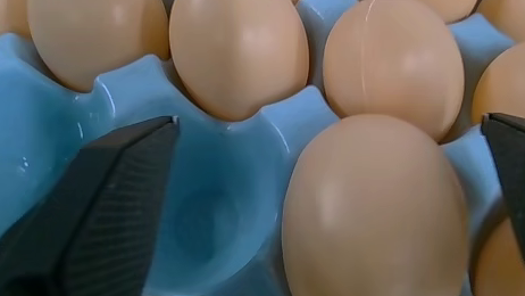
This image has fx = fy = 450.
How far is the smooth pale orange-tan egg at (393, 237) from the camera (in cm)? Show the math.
Actual size ≈ 3.8 cm
Endpoints: (282, 237), (466, 237)
Apparent size = 466 - 282 = 184 px
Depth = focal length * actual size / apparent size = 450 * 3.8 / 184 = 9.3 cm
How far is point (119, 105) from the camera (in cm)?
11.5
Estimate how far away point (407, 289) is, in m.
0.085
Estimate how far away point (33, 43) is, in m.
0.135
